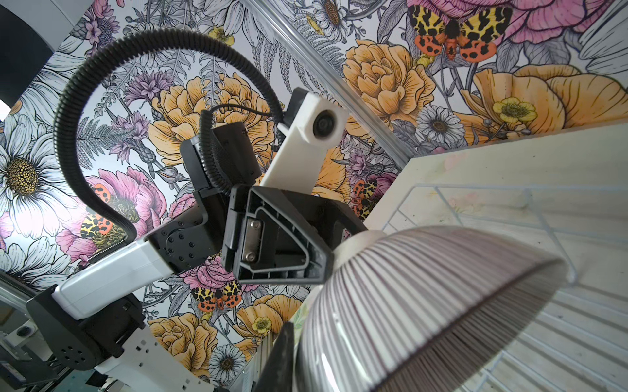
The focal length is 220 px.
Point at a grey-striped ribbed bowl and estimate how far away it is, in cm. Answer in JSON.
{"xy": [424, 305], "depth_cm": 5.6}
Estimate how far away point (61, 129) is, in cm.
13.5
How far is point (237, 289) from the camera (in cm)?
71.8
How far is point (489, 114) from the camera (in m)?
0.432
